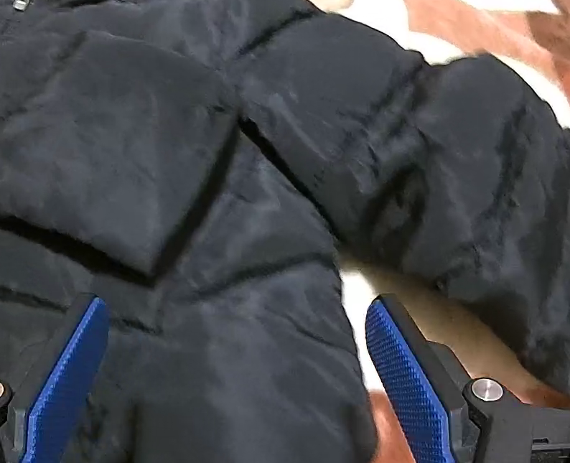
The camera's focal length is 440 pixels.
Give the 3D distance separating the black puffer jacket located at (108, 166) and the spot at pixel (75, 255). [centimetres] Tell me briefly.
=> About 4.5 cm, straight-line.
